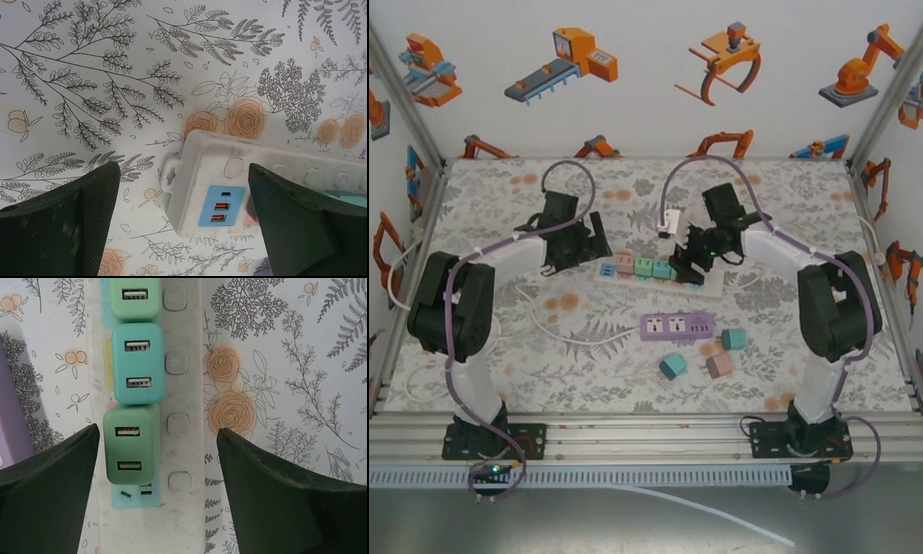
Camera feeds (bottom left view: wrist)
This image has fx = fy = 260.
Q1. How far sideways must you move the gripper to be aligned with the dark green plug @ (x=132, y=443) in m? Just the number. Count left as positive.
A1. +0.012

